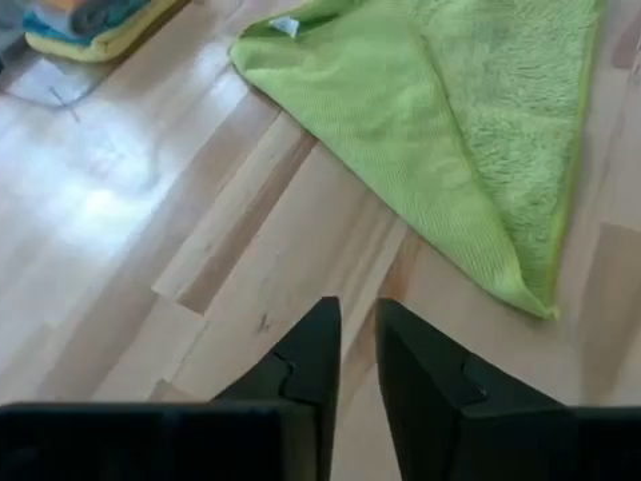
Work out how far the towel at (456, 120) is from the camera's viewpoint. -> 29.9cm
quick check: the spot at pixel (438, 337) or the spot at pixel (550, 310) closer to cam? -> the spot at pixel (438, 337)
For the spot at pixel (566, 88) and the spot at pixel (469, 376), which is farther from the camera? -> the spot at pixel (566, 88)
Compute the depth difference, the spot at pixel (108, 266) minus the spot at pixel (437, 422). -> 23.1cm
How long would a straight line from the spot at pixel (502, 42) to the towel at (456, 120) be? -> 9.1cm
